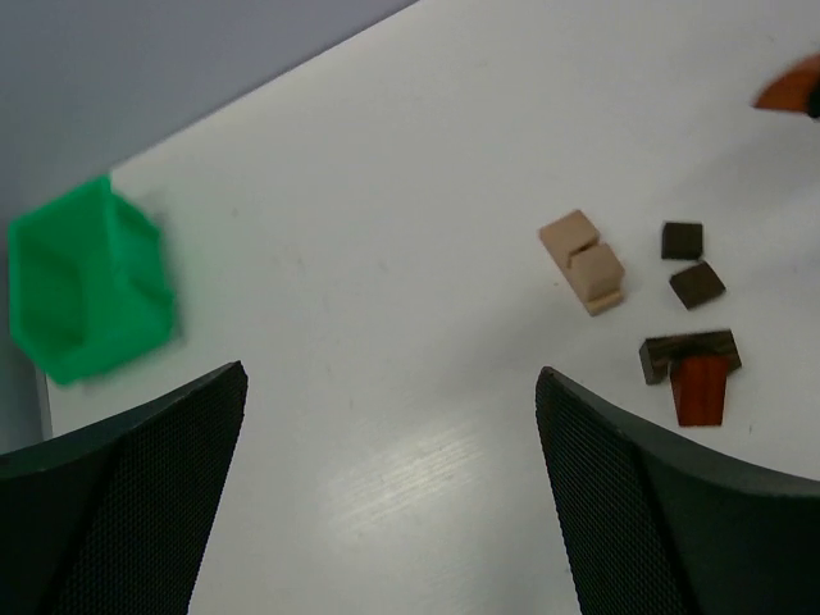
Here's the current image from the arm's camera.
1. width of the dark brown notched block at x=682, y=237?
Around 3.1cm, I'd say.
